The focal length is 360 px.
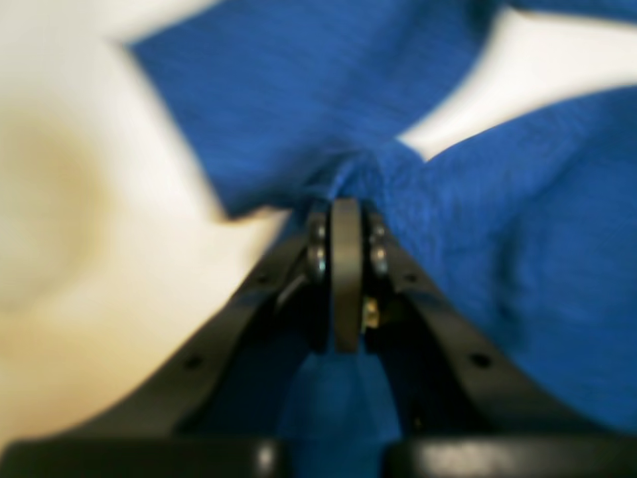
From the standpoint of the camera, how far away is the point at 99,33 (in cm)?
18.1

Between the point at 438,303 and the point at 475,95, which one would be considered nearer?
the point at 438,303

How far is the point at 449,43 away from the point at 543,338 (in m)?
0.134

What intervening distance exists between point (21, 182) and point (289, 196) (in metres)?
0.131

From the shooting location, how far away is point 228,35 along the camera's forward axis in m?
0.173

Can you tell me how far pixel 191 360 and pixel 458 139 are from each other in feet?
0.458

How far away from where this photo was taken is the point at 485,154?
5.74 inches

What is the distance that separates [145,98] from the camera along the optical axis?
17.3cm

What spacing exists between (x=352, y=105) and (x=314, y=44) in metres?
0.034

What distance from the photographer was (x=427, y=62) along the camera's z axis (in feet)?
0.531

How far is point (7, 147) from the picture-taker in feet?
0.594

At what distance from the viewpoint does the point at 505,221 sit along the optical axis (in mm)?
144

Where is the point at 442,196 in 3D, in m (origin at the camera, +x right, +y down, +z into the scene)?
(0.050, -0.017, 0.142)

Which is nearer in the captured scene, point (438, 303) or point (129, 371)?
point (438, 303)

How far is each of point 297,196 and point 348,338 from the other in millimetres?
64

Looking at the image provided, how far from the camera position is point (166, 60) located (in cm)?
17.4

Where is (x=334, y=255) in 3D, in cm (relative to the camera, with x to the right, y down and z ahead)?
(0.5, 0.5, 10.0)

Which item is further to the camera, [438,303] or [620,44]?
[620,44]

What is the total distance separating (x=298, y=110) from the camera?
0.164m

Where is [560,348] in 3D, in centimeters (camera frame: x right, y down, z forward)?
(9.6, 4.4, 13.6)
